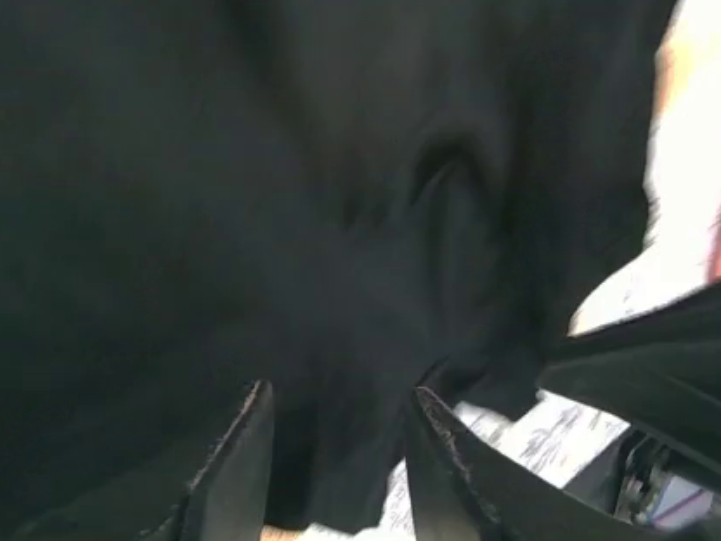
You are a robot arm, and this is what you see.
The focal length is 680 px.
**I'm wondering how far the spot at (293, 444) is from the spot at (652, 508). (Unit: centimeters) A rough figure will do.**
43

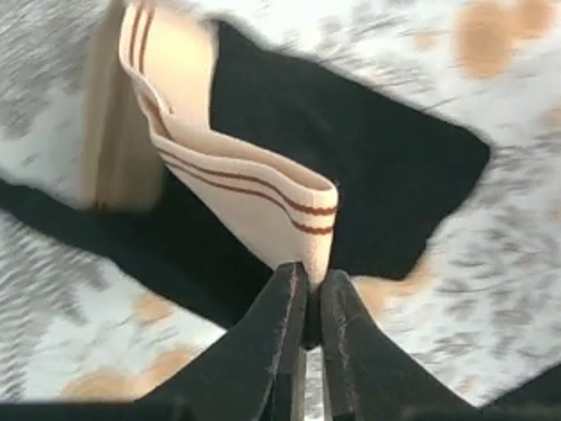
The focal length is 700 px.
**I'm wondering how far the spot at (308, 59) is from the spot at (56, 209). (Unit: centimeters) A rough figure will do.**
14

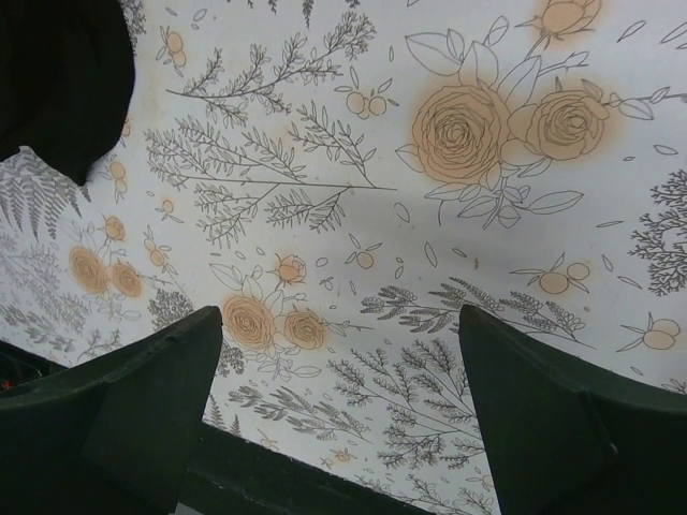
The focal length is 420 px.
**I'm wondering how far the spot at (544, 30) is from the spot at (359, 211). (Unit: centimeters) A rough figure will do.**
11

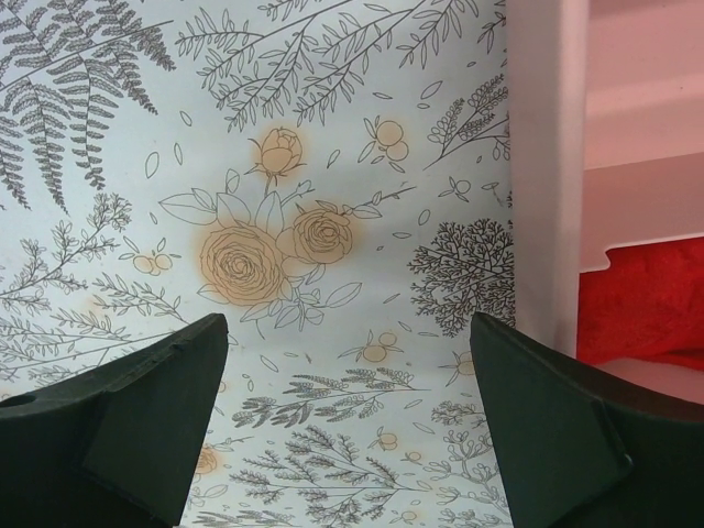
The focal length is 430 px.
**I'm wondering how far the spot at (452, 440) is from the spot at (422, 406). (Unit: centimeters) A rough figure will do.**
3

